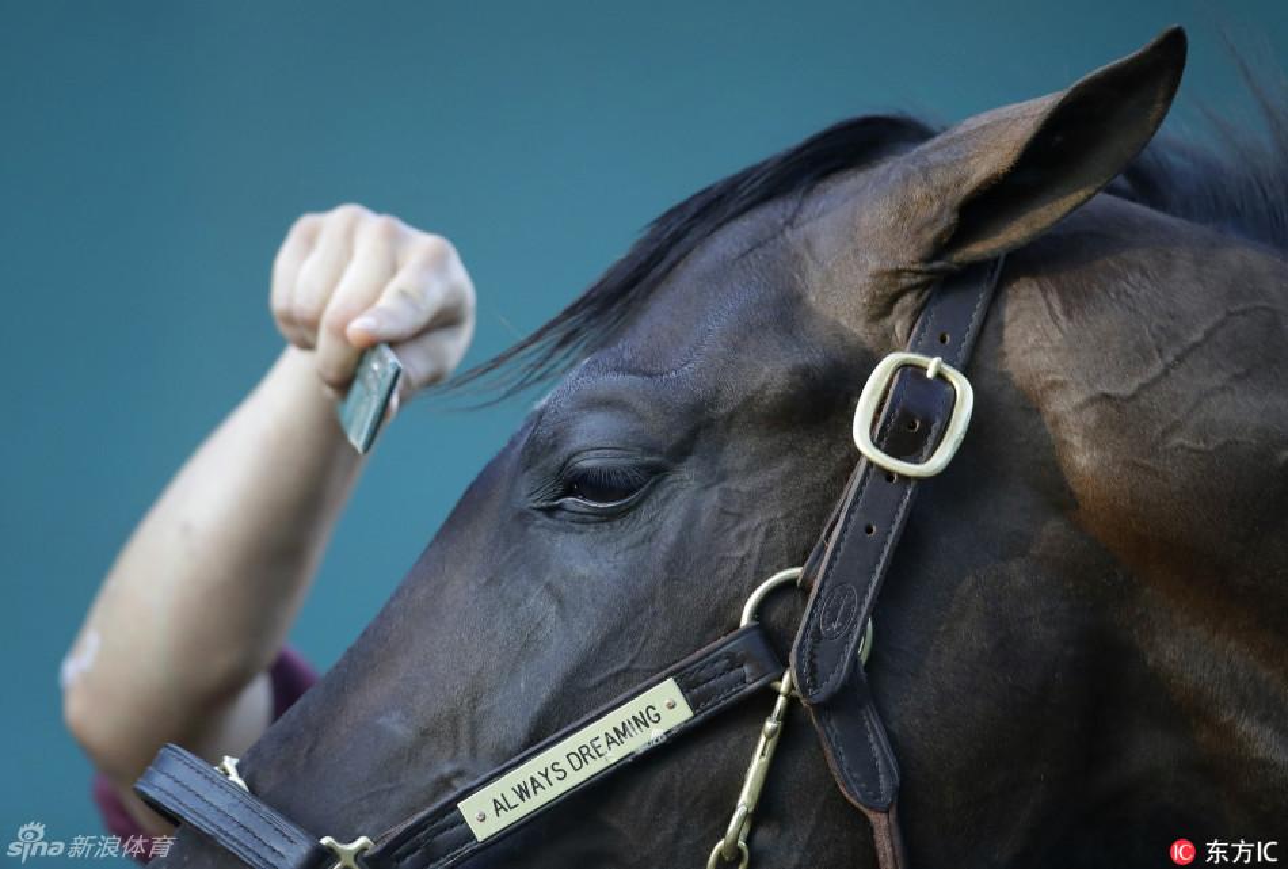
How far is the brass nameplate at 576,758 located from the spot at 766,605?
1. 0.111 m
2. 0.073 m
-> 1. 0.111 m
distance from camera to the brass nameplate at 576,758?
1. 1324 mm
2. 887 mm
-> 2. 887 mm
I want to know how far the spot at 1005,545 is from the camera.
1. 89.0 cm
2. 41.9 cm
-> 1. 89.0 cm
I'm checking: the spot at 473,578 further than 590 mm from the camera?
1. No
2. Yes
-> 2. Yes
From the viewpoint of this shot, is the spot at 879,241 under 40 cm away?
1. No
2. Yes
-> 1. No
